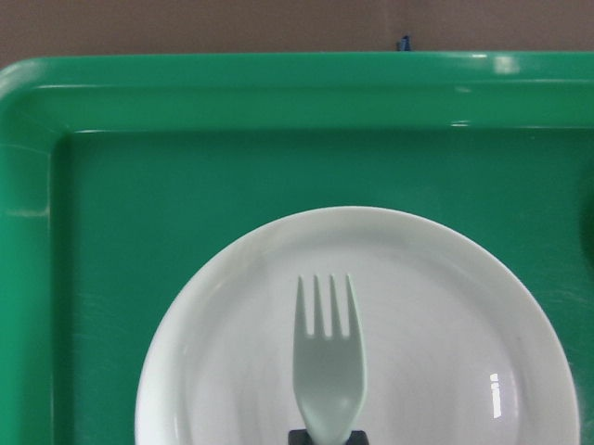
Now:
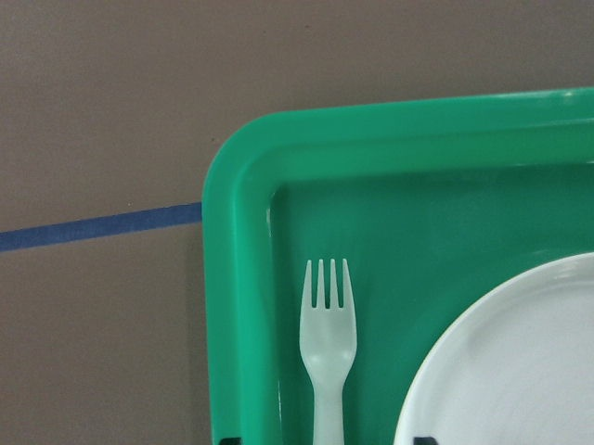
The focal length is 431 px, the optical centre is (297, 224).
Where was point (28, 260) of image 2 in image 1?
out of view
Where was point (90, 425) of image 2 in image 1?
out of view
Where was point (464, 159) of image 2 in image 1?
[289, 125]
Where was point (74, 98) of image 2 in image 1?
out of view
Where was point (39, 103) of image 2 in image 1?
out of view
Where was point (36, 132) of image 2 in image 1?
out of view
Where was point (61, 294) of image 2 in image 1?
out of view
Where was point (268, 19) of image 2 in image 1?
out of view
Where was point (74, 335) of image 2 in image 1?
out of view
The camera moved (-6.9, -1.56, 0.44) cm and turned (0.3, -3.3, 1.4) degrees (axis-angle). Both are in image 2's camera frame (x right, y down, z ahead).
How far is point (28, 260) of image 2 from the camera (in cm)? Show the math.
Same point in image 1: out of view, so can't triangulate
Estimated depth ≈ 22.4 cm
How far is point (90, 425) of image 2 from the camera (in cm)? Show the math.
Same point in image 1: out of view, so can't triangulate
Estimated depth ≈ 21.8 cm
